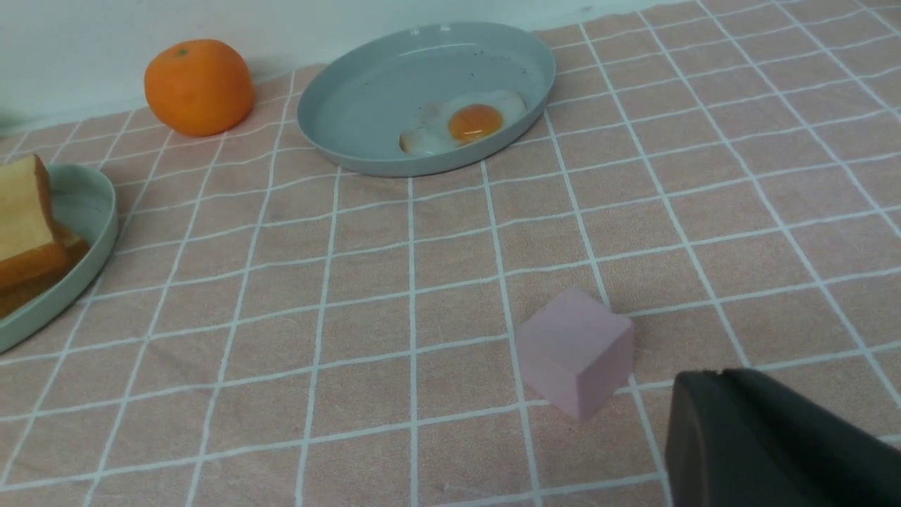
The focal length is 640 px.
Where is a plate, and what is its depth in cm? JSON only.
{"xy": [436, 62], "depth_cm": 51.7}
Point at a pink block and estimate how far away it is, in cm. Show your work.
Location: (574, 340)
Edges: (536, 391), (614, 313)
Size in the image = sqrt((614 - 536)**2 + (391 - 313)**2) = 110 px
Real size ~ 4.7 cm
Depth = focal length * real size / size in the image = 640 * 4.7 / 110 = 27.3 cm
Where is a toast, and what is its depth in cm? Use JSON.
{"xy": [32, 251], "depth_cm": 35.4}
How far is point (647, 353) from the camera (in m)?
0.283
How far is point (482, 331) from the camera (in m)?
0.308
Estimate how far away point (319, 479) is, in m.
0.267
